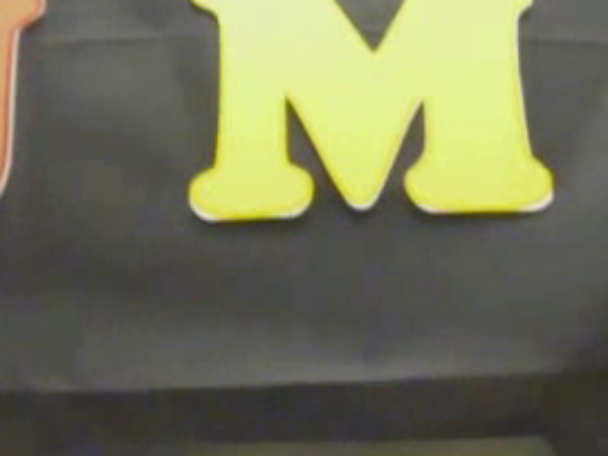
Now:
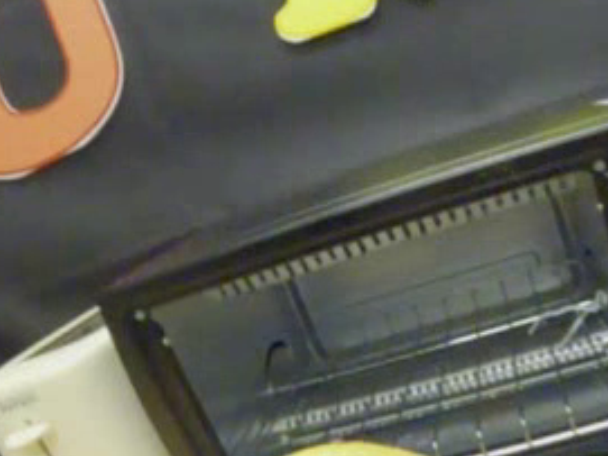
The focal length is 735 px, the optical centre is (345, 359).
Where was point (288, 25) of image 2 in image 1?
[204, 196]
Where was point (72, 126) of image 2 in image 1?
out of view
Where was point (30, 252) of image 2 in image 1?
out of view
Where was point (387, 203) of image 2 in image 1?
out of view
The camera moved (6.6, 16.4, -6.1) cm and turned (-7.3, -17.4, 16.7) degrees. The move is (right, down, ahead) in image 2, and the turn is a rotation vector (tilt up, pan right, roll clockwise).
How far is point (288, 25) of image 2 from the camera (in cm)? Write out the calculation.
In image 1: (204, 196)
Lens distortion: too large to triangulate
Estimated depth ≈ 69.2 cm
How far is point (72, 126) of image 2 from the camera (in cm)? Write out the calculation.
In image 1: out of view, so can't triangulate
Estimated depth ≈ 75.5 cm
